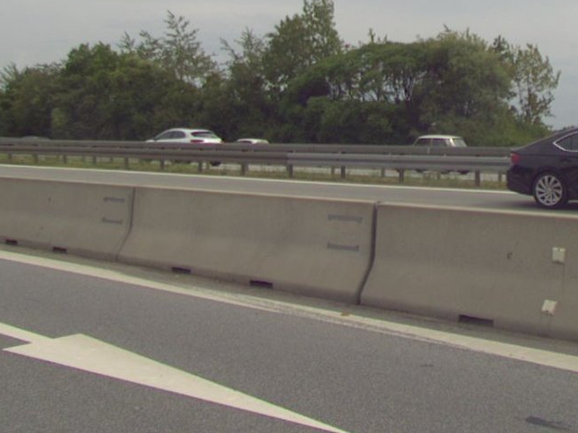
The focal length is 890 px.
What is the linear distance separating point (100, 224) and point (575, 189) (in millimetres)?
8371

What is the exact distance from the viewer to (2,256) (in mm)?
10687

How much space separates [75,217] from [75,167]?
22435mm

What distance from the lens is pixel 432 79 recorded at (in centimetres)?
5541

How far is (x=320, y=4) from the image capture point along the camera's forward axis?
6646 centimetres

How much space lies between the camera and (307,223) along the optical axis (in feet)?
26.5

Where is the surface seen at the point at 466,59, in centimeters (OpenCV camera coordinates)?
(1106, -948, 5445)

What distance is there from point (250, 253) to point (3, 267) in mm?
3060

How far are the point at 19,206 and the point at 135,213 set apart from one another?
2.54 m

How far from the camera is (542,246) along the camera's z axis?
6.35 m

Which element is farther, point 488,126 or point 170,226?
point 488,126

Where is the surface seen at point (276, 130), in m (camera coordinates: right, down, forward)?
(-0.83, -5.96, 63.36)

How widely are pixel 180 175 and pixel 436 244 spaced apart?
2192 cm

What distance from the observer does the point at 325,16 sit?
6654 cm

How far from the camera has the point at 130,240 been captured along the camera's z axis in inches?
389

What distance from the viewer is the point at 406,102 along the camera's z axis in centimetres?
5873

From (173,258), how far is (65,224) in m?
2.28

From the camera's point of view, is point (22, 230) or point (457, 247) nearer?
point (457, 247)

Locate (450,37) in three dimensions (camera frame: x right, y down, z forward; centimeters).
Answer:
(1100, -1179, 5930)

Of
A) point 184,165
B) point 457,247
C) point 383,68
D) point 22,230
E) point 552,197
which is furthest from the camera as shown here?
point 383,68

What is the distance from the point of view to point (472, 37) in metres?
59.3

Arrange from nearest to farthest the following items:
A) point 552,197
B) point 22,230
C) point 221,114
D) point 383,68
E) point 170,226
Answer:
point 170,226 → point 22,230 → point 552,197 → point 383,68 → point 221,114
